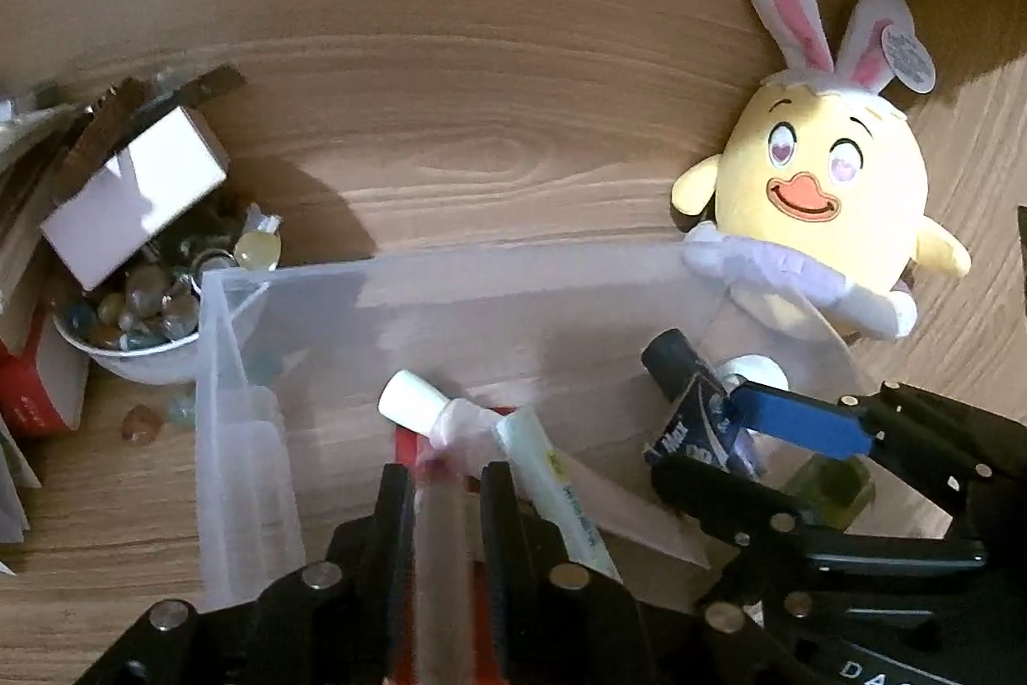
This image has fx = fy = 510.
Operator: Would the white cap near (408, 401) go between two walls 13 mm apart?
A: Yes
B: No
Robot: B
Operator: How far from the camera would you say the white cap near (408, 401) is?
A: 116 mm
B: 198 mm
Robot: B
